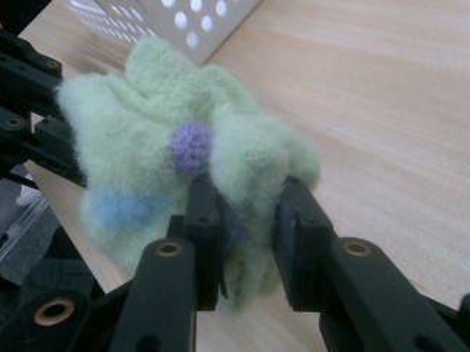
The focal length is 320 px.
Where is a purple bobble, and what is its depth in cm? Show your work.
Pixel: (191, 138)
Edge pixels: (190, 122), (190, 175)
Apparent size = 175 - 122 = 53 px
Real size ≈ 1.5 cm
Depth = focal length · real size / apparent size = 320 · 1.5 / 53 = 9.1 cm
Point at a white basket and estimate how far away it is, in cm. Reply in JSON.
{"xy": [194, 24], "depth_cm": 20.6}
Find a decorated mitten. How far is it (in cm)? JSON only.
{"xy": [169, 122], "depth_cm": 9.5}
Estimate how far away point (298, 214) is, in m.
0.076
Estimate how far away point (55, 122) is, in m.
0.138
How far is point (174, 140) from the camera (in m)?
0.090
